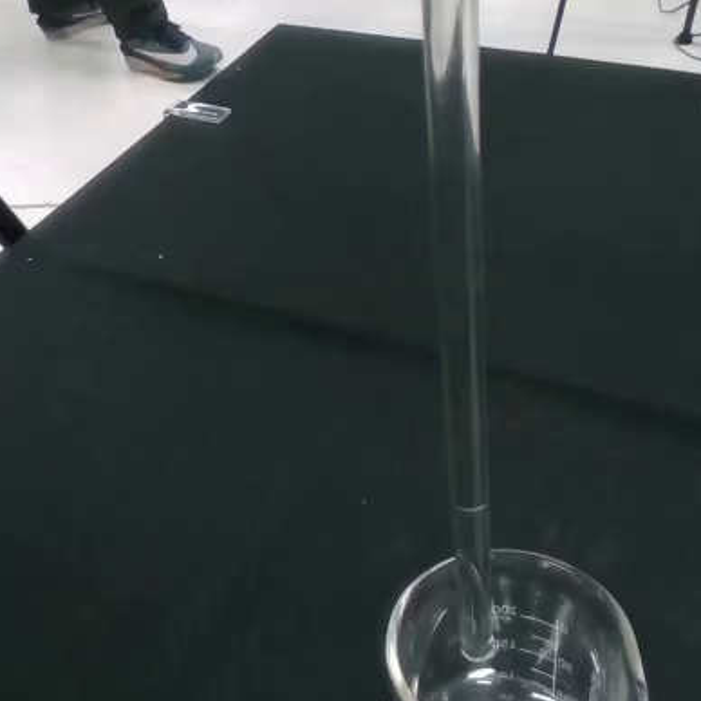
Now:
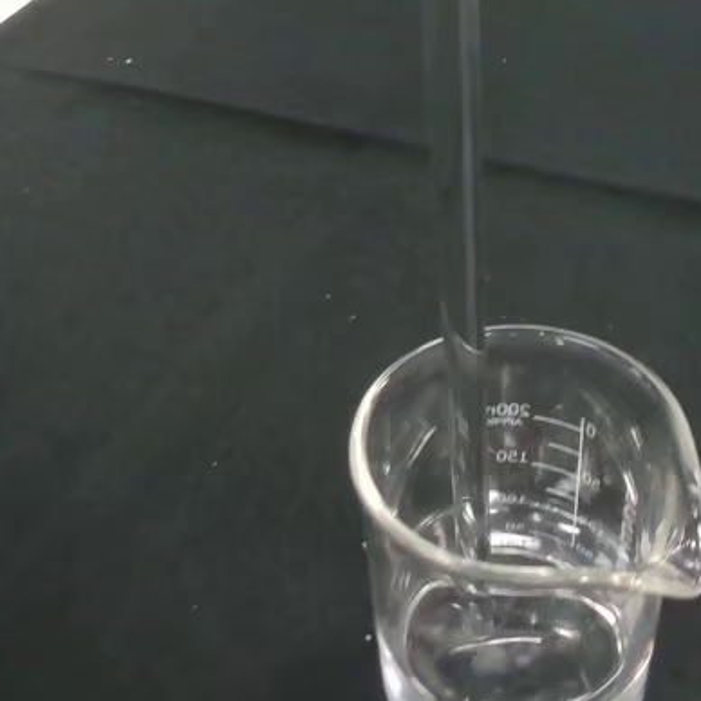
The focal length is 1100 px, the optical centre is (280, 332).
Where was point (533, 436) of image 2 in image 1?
[520, 629]
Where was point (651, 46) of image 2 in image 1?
[607, 260]
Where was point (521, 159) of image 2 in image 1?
[501, 361]
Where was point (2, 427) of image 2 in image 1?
[72, 597]
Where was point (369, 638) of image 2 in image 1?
out of view
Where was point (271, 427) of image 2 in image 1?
[300, 600]
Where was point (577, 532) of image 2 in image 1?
out of view
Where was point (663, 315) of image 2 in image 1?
[621, 506]
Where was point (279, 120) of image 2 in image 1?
[295, 318]
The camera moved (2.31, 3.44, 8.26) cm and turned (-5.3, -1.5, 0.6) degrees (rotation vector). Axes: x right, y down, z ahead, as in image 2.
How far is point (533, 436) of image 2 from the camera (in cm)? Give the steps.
Match in image 1: (520, 629)
Lens distortion: small
Corrected for the turn = (520, 629) rotated by (5.3, 1.5, -0.6) degrees = (548, 521)
Shift in y = 521 - 436 = 85 px
Pixels from centre = 521 - 332 = 189 px
Depth = (focal length * move down - pixels from centre * move ahead) / shift = (1100 * 3.44 - 189 * 8.26) / 85 = (3784 - 1561.14) / 85 = 2222.86 / 85 = 26.2 cm
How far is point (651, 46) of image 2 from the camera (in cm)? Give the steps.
Match in image 1: (607, 260)
Lens distortion: small
Corrected for the turn = (607, 260) rotated by (5.3, 1.5, -0.6) degrees = (641, 152)
Shift in y = 152 - 46 = 106 px
Pixels from centre = 152 - 332 = -180 px
Depth = (focal length * move down - pixels from centre * move ahead) / shift = (1100 * 3.44 - (-180) * 8.26) / 106 = (3784 - (-1486.8)) / 106 = 5270.8 / 106 = 49.7 cm
